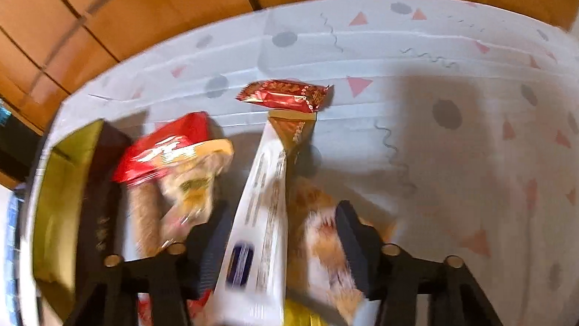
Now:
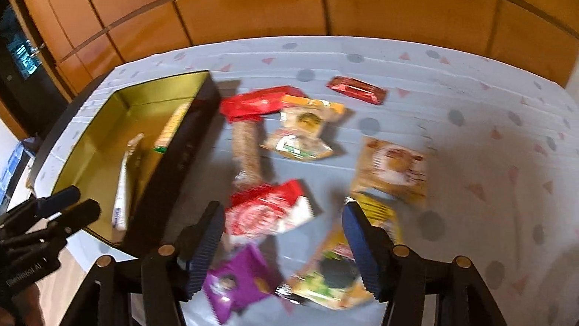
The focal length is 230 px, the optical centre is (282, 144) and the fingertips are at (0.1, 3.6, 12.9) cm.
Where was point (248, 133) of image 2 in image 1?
[143, 205]
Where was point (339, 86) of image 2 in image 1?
[256, 96]
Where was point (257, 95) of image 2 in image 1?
[152, 141]
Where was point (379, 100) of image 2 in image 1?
[317, 106]
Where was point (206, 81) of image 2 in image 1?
[103, 132]
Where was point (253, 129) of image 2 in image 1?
[150, 196]
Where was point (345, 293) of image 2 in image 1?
out of view
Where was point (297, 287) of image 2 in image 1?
out of view
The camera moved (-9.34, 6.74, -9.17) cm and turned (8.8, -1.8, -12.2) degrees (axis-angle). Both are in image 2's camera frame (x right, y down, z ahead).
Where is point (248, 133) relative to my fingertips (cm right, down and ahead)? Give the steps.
Match in image 1: (143, 205)
Lens distortion: too large to triangulate
Depth by eye ≈ 26.4 cm
Right of the camera = (x - centre x) * depth / focal length = (248 - 282) * 26.4 / 230 = -3.9 cm
Down from the camera = (y - centre y) * depth / focal length = (133 - 144) * 26.4 / 230 = -1.3 cm
Offset = (right, down, depth) - fingertips = (-3.9, -1.3, 26.4) - (0.1, 3.6, 12.9) = (-4.0, -4.9, 13.5) cm
Between the fingers? no
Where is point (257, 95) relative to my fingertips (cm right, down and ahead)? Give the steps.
Match in image 1: (152, 141)
Lens distortion: too large to triangulate
Depth by eye ≈ 30.8 cm
Right of the camera ≈ -3.5 cm
Down from the camera ≈ -6.6 cm
Offset = (right, down, depth) - fingertips = (-3.5, -6.6, 30.8) - (0.1, 3.6, 12.9) = (-3.6, -10.2, 17.9) cm
Between the fingers? no
